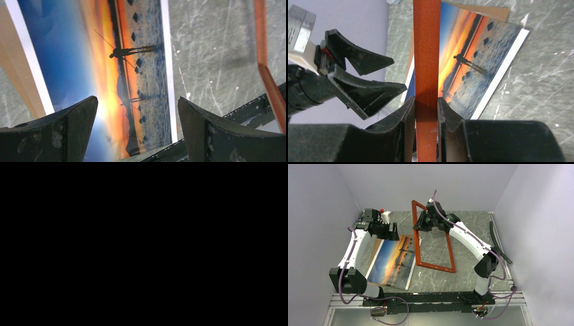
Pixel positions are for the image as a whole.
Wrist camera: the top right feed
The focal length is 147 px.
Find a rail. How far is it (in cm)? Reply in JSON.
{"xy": [426, 51], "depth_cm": 12.0}
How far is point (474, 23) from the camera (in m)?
0.370
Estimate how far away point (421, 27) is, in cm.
11.3
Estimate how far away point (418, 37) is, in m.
0.116
